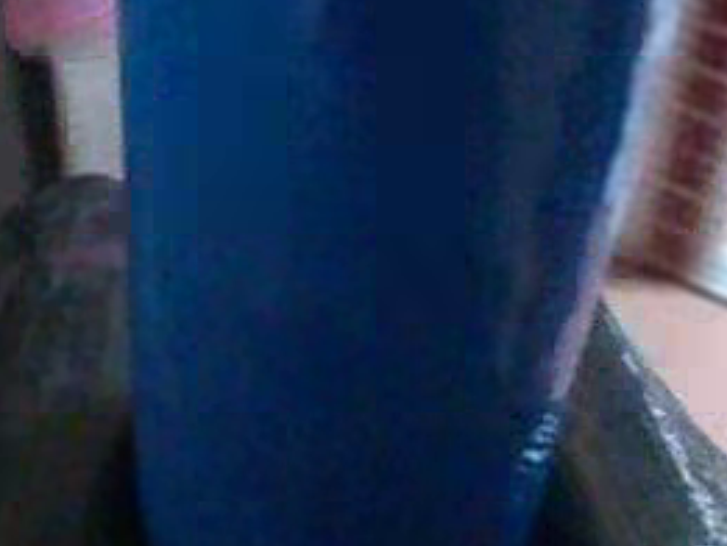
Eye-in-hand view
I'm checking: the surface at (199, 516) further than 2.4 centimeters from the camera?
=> yep
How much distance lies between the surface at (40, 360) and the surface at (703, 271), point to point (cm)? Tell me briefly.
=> Just about 125.8 centimeters.
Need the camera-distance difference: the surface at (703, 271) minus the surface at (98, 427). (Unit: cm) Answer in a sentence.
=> The gap is 120.3 centimeters.
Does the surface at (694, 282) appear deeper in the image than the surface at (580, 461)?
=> yep
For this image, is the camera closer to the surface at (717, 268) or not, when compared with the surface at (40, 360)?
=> nope
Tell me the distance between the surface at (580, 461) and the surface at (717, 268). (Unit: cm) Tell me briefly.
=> Roughly 126.2 centimeters in a straight line.
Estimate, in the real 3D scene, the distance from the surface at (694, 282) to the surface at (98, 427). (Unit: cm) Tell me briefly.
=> Close to 124.8 centimeters.
